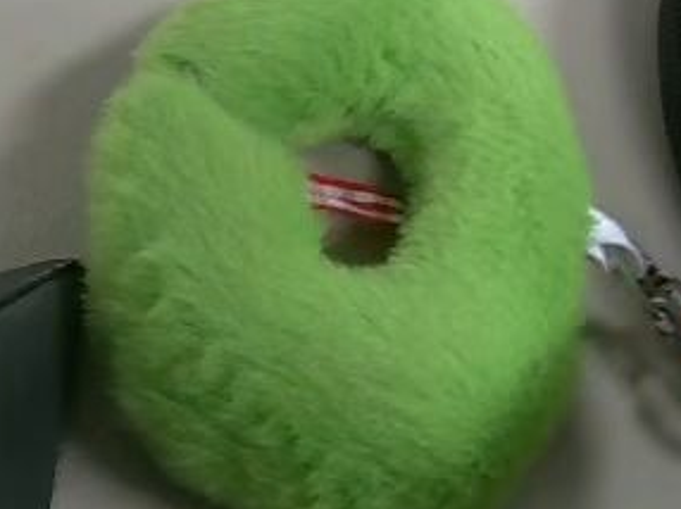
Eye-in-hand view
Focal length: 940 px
- viewer distance to the surface at (479, 220): 10.0 centimeters
- measured depth of the surface at (646, 331): 12.5 centimeters
- the surface at (291, 324) depth: 8.8 centimeters
- the surface at (441, 350) distance from the surface at (255, 436): 2.0 centimeters
- the surface at (255, 436) z distance from camera: 8.7 centimeters
